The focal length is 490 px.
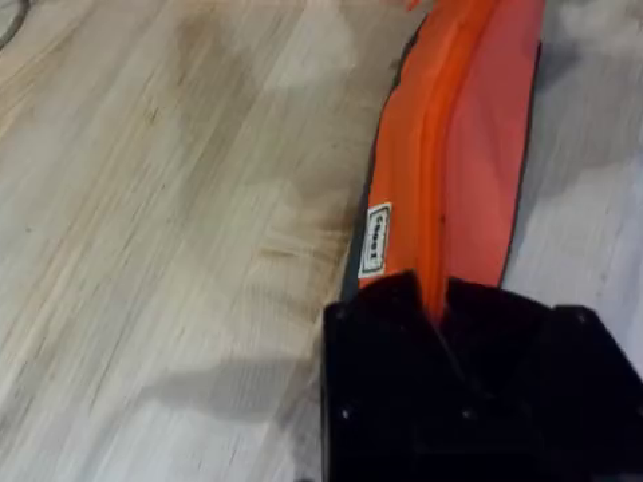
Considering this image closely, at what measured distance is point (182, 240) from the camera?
0.927 ft

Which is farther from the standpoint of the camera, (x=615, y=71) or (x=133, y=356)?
(x=615, y=71)

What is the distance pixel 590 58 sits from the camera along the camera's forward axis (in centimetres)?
32.0

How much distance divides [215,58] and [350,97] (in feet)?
0.31

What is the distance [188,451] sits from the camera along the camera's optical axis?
0.25 metres

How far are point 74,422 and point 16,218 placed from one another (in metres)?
0.12

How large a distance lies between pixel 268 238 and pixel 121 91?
5.54 inches

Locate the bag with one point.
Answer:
(462,134)

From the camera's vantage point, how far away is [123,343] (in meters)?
0.26

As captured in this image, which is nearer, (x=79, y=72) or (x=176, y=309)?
(x=176, y=309)

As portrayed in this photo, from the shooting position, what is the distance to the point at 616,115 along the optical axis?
0.31m

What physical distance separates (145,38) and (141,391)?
0.23 meters

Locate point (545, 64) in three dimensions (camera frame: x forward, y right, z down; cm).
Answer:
(31.8, 14.4, -11.3)

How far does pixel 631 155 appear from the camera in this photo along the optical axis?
11.75 inches

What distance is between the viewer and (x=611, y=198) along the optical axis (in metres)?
0.29

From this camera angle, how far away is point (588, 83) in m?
0.31

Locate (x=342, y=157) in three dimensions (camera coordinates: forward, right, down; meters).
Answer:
(0.299, 0.013, -0.051)
